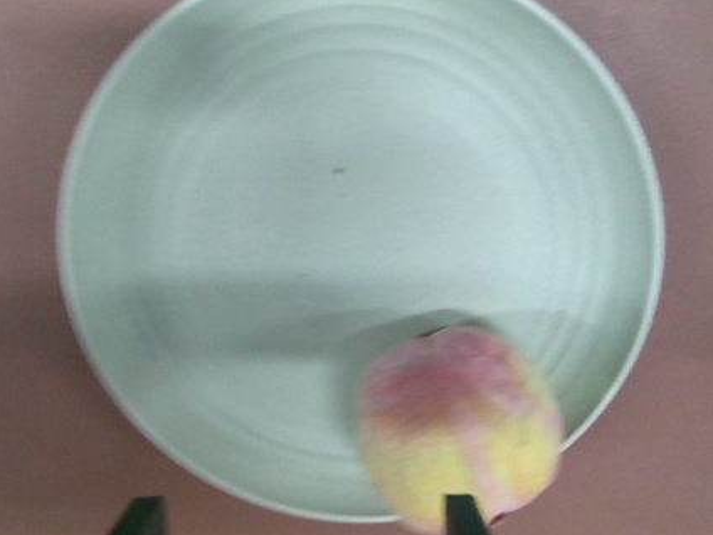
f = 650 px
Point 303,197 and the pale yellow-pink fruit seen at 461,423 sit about 0.106 m from each other.
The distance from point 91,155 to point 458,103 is 0.139 m.
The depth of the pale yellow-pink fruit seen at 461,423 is 0.219 m.
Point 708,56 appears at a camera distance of 0.238 m.
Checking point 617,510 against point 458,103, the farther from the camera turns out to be point 617,510.
